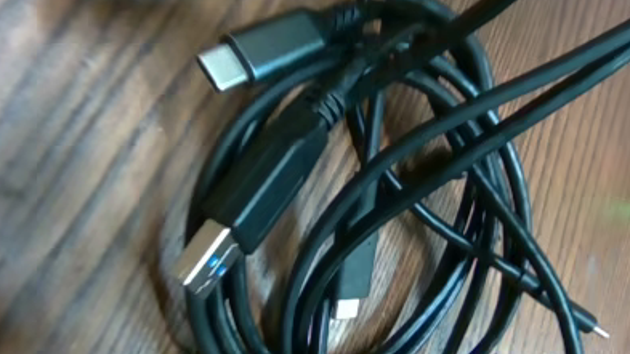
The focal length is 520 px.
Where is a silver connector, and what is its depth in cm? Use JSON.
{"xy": [210, 253], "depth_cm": 11.0}
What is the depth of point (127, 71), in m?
0.12
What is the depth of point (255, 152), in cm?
11.8
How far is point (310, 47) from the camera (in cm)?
12.7
